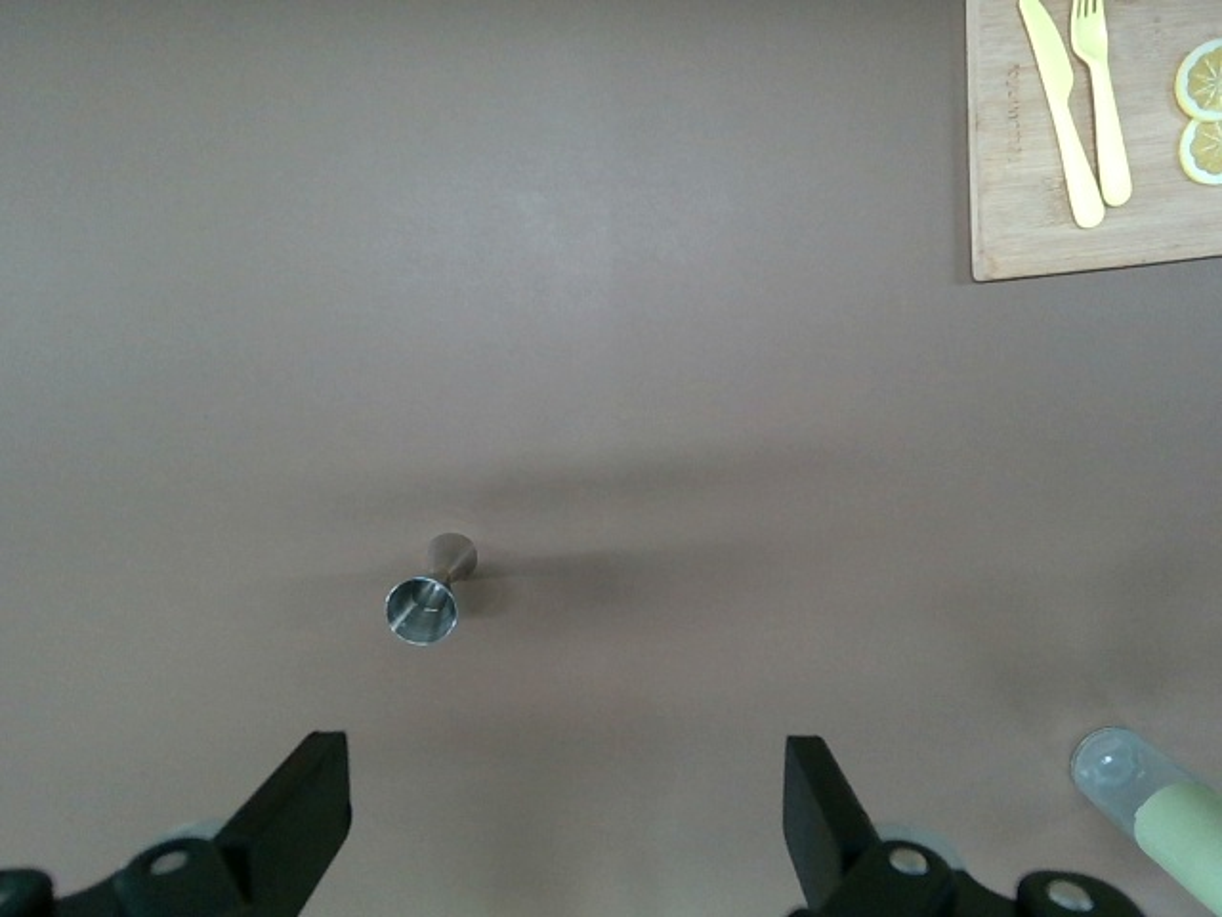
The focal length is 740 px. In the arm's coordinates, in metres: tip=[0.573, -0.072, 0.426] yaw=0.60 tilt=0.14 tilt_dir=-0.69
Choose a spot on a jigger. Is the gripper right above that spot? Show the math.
Jigger: pixel (422, 610)
Spot straight below the gripper: (583, 426)
Error right in the picture ≈ -0.112 m
Error up in the picture ≈ -0.107 m
Picture right, in the arm's axes = (cos(yaw), sin(yaw)) = (cos(0.60), sin(0.60)) = (0.825, 0.565)
Picture up, in the arm's axes = (-sin(yaw), cos(yaw)) = (-0.565, 0.825)
Move = error right × picture right + error up × picture up = -0.112 × (0.825, 0.565) + (-0.107) × (-0.565, 0.825) = (-0.032, -0.152) m
Goal = tip + move = (0.573, -0.072) + (-0.032, -0.152) = (0.541, -0.224) m
Distance to move = √((-0.032)² + (-0.152)²) = 0.155 m
Lined up (within 0.02 m)? 0.155 ≥ 0.02, so no
